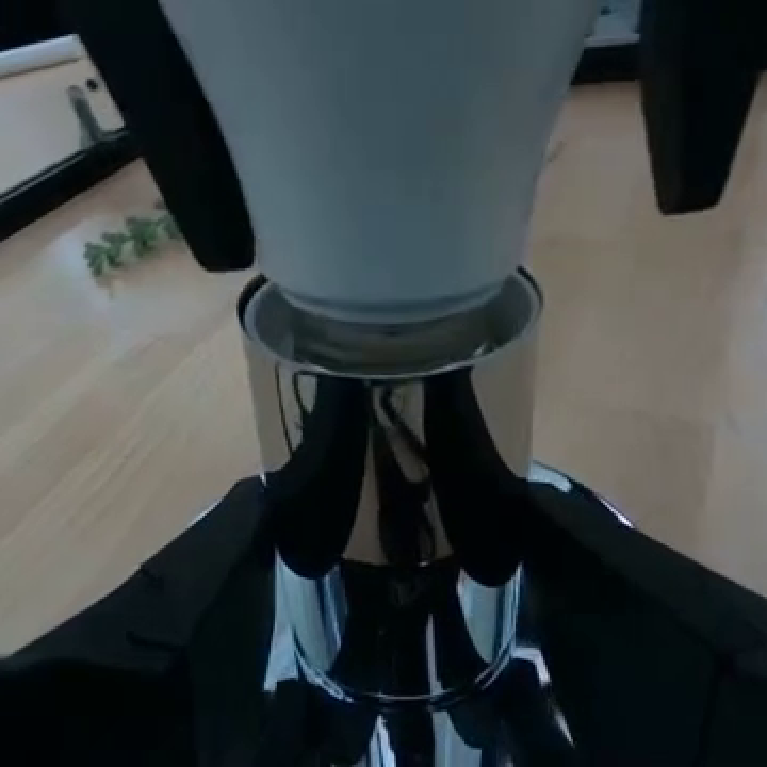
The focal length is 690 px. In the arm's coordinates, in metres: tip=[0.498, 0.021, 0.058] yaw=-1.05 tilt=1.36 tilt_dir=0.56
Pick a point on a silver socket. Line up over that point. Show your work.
Silver socket: at (388, 491)
Spot straight below the gripper: (426, 692)
Offset right in the picture ≈ 0.001 m
Offset up in the picture ≈ -0.021 m (measured parallel to the ground, though from here the point appears above the landing spot)
Picture right, in the arm's axes = (cos(yaw), sin(yaw)) = (cos(-1.05), sin(-1.05)) = (0.498, -0.867)
Picture up, in the arm's axes = (-sin(yaw), cos(yaw)) = (0.867, 0.498)
Move = offset right × picture right + offset up × picture up = 0.001 × (0.498, -0.867) + (-0.021) × (0.867, 0.498) = (-0.018, -0.011) m
New position = tip + move = (0.498, 0.021) + (-0.018, -0.011) = (0.480, 0.010) m
Distance to move = √((-0.018)² + (-0.011)²) = 0.021 m
Lined up before moving (within 0.02 m)? 0.021 ≥ 0.02, so no
